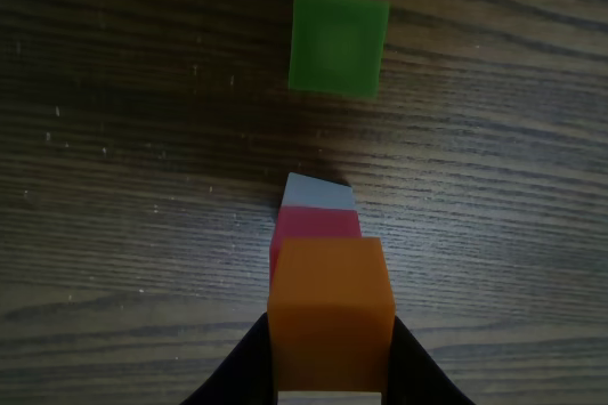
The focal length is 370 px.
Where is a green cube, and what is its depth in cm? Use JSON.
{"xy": [335, 43], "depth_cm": 10.2}
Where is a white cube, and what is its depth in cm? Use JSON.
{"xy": [318, 192], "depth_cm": 13.6}
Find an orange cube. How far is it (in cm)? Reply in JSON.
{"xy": [331, 314], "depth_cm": 7.7}
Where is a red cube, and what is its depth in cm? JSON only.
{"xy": [316, 226], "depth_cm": 11.0}
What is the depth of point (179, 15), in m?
0.122
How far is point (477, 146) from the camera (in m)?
0.141
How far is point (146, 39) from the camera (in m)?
0.125
